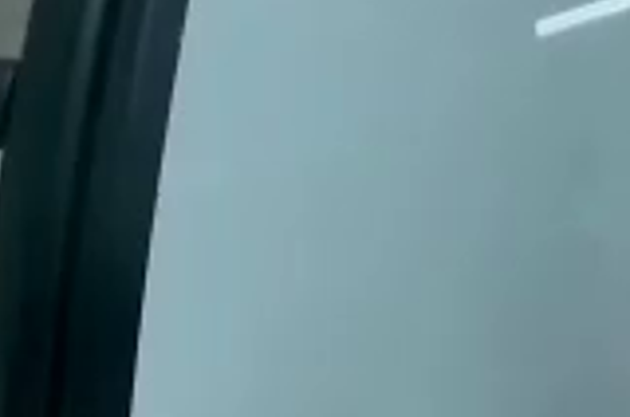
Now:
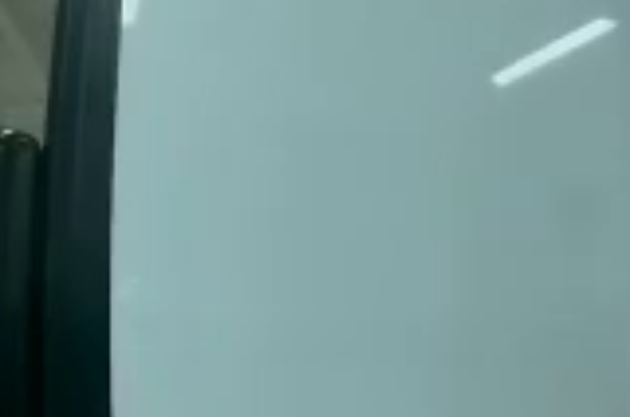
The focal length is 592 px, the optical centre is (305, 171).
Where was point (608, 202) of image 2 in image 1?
out of view
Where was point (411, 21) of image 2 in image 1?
out of view
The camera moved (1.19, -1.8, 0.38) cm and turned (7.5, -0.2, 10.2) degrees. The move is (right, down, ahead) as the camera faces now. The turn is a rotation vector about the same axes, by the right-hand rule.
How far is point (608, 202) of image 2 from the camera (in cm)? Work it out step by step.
In image 1: out of view, so can't triangulate
Depth ~ 22.2 cm
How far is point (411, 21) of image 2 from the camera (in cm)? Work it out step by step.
In image 1: out of view, so can't triangulate
Depth ~ 21.5 cm
